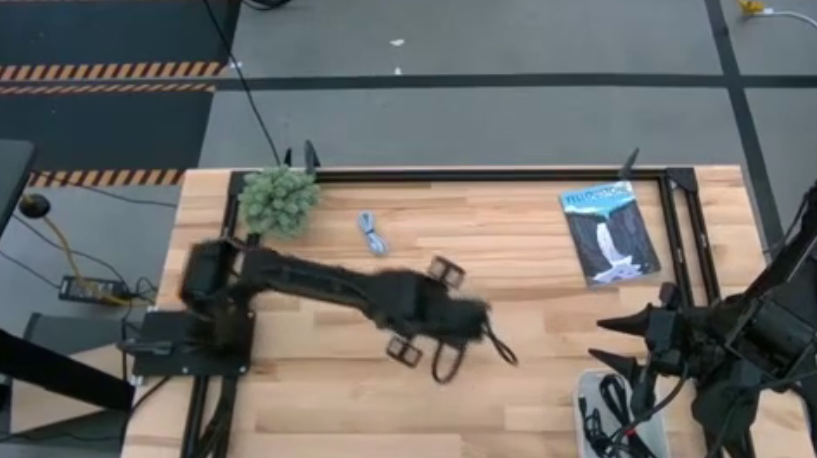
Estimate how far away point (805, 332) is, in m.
0.606
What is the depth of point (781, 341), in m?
0.610
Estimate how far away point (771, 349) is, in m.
0.620
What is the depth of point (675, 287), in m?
0.726
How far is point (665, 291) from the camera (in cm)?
72.7
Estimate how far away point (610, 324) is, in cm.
76.3
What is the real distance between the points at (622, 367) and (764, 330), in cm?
17.2
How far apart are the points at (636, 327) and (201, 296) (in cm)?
56.3
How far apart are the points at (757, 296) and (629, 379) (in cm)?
31.9
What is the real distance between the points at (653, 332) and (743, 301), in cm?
31.5
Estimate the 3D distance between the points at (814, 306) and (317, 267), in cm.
58.5
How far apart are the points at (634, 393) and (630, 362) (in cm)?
4.2
